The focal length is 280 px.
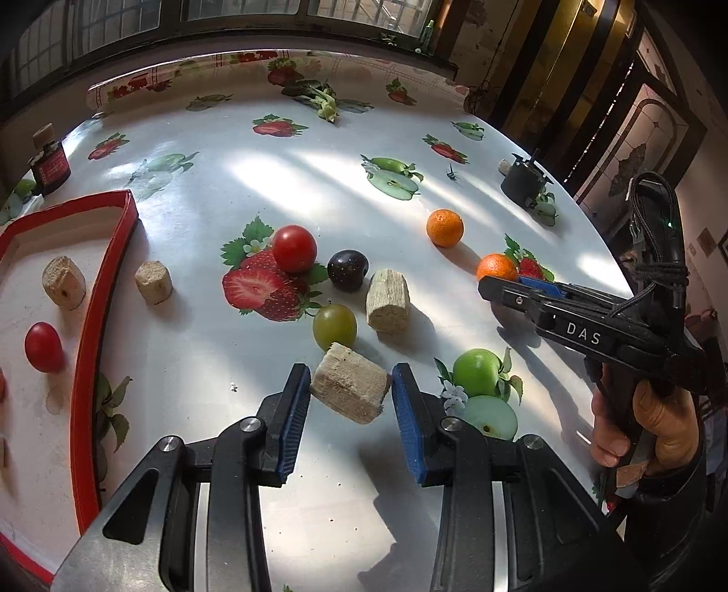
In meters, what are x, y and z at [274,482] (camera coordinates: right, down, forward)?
(-0.021, 0.051, 0.064)

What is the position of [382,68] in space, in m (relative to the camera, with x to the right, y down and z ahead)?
(0.074, -0.513, 0.466)

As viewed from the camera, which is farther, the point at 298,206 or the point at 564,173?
the point at 564,173

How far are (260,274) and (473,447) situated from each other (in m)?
0.165

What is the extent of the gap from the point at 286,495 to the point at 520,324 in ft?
0.727

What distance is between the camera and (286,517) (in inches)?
4.24

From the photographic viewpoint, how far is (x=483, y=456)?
0.201 ft

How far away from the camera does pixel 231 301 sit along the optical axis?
169 mm

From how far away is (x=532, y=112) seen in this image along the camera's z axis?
2.887ft

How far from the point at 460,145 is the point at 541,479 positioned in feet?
1.702

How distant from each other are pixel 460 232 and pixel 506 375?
128 mm

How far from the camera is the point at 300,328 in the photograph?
17.0 cm

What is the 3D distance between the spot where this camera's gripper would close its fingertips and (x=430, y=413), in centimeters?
5.2

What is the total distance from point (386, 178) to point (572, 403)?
29.9 cm

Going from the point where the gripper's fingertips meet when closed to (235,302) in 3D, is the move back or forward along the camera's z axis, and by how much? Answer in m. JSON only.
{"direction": "forward", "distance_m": 0.039}

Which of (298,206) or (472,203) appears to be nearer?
(298,206)

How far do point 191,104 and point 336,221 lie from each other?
41.0 cm

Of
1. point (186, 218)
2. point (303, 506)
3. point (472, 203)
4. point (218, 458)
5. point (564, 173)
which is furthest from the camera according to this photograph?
point (564, 173)

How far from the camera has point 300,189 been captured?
0.246 meters

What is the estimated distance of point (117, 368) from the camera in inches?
4.88

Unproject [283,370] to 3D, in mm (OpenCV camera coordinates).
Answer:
(-38, 41, 153)

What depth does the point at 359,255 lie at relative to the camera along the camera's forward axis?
18.4 centimetres

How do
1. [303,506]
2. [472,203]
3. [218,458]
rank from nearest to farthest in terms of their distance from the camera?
[218,458]
[303,506]
[472,203]

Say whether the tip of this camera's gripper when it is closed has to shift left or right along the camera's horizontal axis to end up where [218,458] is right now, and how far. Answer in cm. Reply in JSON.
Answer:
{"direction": "left", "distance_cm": 3.5}

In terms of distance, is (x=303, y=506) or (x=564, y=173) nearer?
(x=303, y=506)

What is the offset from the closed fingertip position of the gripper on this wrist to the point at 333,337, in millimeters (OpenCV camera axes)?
(-9, -14, 21)

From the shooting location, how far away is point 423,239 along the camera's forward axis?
243 mm
